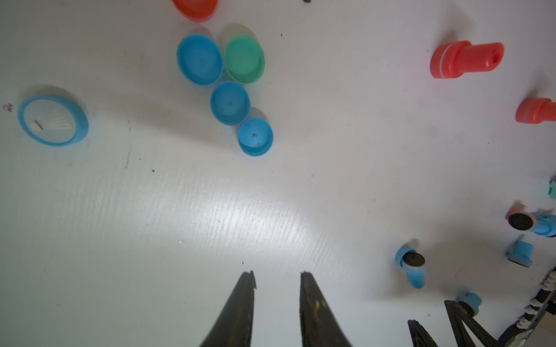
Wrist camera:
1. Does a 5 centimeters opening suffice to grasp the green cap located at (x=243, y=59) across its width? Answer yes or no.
yes
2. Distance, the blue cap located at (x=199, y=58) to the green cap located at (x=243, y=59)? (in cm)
2.7 centimeters
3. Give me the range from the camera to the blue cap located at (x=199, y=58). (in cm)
12.0 centimeters
